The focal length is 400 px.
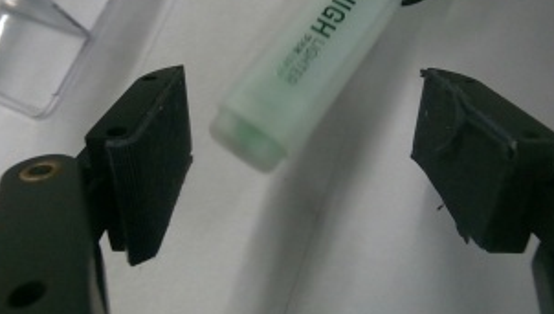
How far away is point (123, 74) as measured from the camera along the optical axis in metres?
0.172

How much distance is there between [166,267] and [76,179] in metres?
0.087

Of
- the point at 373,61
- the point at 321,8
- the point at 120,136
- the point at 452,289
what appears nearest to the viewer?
the point at 120,136

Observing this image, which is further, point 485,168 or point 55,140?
point 55,140

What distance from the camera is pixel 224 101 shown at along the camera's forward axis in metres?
0.107

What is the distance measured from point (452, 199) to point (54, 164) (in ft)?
0.286

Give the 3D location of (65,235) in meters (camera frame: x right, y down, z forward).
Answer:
(-0.032, 0.012, 0.061)

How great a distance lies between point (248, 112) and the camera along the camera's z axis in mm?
105

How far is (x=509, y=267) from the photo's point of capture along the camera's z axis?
0.434 feet

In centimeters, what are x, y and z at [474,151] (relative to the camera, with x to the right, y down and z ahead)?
(4.2, -0.1, 8.5)

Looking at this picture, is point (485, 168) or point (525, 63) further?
point (525, 63)

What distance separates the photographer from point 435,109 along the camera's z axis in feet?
0.329

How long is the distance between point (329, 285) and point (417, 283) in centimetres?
3.0

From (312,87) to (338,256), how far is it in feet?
0.215

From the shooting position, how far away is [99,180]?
79 mm

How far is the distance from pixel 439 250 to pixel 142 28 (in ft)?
0.496

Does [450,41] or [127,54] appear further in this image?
[127,54]

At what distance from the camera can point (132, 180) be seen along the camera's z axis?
7.9 cm

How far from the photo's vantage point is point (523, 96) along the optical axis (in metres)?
0.143

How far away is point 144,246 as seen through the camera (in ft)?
0.285

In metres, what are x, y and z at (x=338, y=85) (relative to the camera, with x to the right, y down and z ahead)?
(0.017, -0.020, 0.110)

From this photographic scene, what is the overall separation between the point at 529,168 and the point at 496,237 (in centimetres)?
1.7

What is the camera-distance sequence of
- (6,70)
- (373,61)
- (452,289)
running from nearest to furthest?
(452,289) < (373,61) < (6,70)
